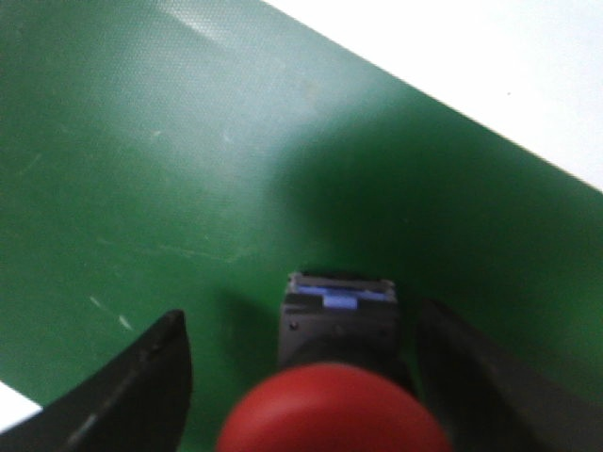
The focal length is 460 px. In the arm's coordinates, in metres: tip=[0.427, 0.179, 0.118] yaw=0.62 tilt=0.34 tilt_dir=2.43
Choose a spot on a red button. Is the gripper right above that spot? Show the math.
Red button: at (339, 414)
Spot straight below the gripper: (310, 342)
Offset right in the image ≈ 0.008 m
Offset up in the image ≈ 0.001 m
Image right, in the arm's axes = (cos(yaw), sin(yaw)) = (cos(0.62), sin(0.62)) = (0.814, 0.581)
Image up, in the arm's axes = (-sin(yaw), cos(yaw)) = (-0.581, 0.814)
Move = offset right × image right + offset up × image up = 0.008 × (0.814, 0.581) + 0.001 × (-0.581, 0.814) = (0.006, 0.005) m
Goal = tip + move = (0.427, 0.179) + (0.006, 0.005) = (0.433, 0.184) m
Distance to move = √(0.006² + 0.005²) = 0.008 m
Lined up (within 0.02 m)? 0.008 < 0.02, so yes
